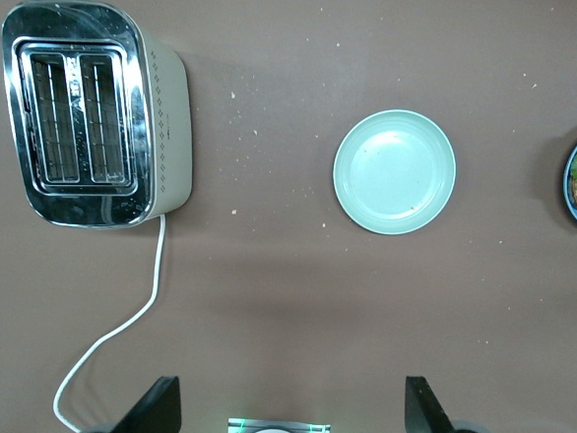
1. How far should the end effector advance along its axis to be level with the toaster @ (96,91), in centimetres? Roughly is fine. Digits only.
29
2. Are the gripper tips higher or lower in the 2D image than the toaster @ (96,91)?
lower
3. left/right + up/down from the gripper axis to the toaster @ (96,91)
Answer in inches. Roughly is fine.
left 10; up 8
